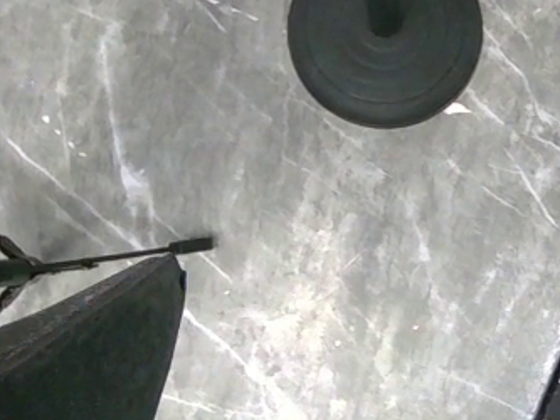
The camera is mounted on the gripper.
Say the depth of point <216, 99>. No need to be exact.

Along the camera's viewing axis, point <216, 99> is 43 centimeters out.

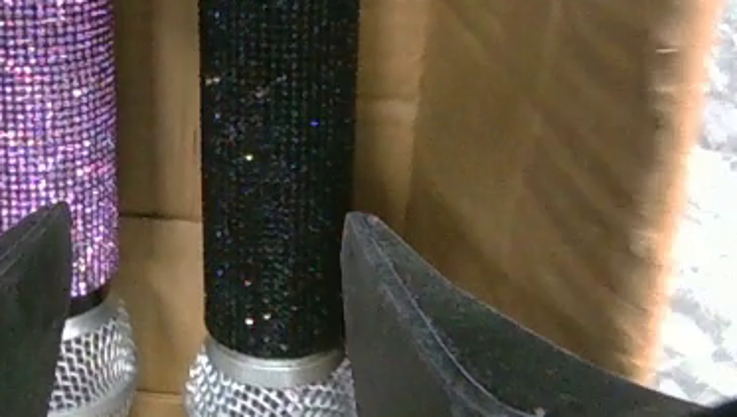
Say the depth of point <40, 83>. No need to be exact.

Along the camera's viewing axis, point <40, 83> is 19 centimeters out.

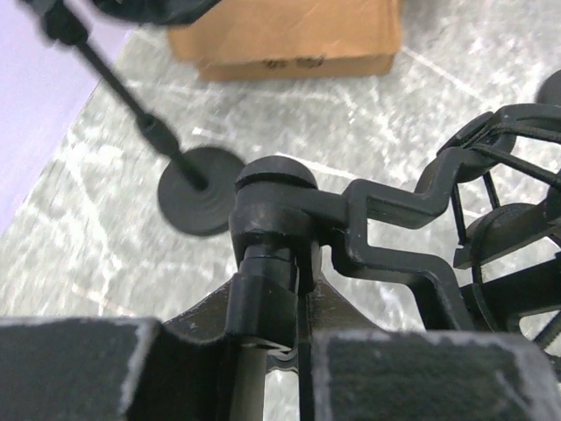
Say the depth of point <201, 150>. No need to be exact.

Along the camera's viewing axis, point <201, 150> is 45 centimeters out.

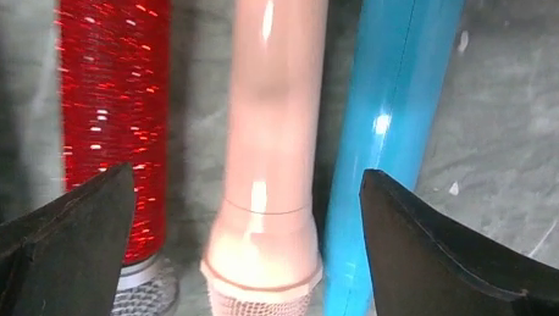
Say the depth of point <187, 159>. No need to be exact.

Along the camera's viewing axis, point <187, 159> is 23 centimeters out.

